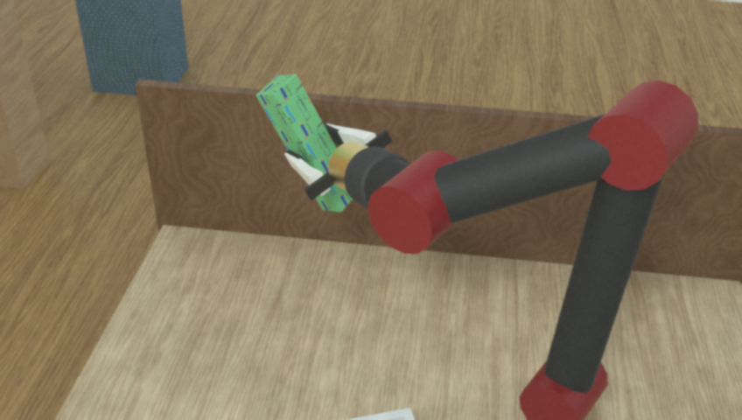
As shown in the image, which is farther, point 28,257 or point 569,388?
point 28,257

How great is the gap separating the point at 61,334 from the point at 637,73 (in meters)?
2.896

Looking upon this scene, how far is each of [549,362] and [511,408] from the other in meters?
0.252

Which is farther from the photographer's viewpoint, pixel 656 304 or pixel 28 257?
pixel 28 257

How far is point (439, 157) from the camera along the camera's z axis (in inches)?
35.58

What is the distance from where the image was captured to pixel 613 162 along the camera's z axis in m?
0.823

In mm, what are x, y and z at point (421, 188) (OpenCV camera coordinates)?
(50, -21, 861)

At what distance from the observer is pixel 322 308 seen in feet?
4.677

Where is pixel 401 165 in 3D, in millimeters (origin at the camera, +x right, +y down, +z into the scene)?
(32, -47, 928)

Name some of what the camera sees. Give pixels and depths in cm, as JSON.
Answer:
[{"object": "box", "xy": [302, 131], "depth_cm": 110.2}]

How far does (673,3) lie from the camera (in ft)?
16.087

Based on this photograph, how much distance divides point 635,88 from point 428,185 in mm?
223

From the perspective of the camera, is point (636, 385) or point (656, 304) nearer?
point (636, 385)

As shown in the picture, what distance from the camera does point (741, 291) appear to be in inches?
58.17

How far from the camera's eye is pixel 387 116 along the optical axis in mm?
1406

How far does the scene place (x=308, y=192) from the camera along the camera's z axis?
102.5cm

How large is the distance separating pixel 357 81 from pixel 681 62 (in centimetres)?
162.1

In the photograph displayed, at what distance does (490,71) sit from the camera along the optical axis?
4.179 m
